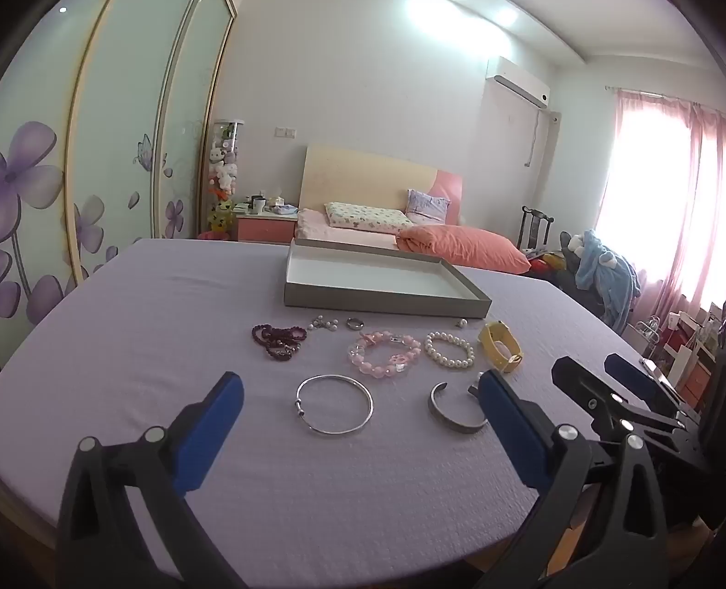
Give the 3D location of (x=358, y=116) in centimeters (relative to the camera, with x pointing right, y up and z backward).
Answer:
(-3.8, 150.8, -205.6)

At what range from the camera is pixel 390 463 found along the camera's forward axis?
0.621 ft

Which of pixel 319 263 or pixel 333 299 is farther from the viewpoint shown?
pixel 319 263

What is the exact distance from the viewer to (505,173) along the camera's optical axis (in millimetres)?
2598

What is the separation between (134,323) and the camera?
25.8 centimetres

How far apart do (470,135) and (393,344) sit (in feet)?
9.077

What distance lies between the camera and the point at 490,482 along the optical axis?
0.178 m

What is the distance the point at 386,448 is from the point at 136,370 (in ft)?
0.800

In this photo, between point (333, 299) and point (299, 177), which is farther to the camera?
point (299, 177)

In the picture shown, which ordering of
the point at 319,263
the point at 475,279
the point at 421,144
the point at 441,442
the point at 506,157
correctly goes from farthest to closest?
the point at 506,157 > the point at 421,144 > the point at 475,279 > the point at 319,263 > the point at 441,442

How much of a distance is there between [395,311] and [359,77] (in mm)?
2386

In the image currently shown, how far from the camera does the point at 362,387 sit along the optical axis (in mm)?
259

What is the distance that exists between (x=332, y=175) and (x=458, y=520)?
2.355 metres

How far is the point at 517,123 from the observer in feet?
7.680

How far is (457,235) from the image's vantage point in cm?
145.2

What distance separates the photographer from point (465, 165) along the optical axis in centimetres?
246.3

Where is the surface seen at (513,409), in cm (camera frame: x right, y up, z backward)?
(5.0, -3.8, -7.9)

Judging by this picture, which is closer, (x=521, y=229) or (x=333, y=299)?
(x=333, y=299)

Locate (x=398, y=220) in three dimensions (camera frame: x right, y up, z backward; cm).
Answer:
(27.6, 57.2, -211.2)

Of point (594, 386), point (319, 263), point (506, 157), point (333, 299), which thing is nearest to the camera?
point (594, 386)

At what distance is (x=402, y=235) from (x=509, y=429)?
1760mm

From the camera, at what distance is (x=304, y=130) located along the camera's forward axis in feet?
6.593

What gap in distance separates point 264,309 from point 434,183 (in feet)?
7.993
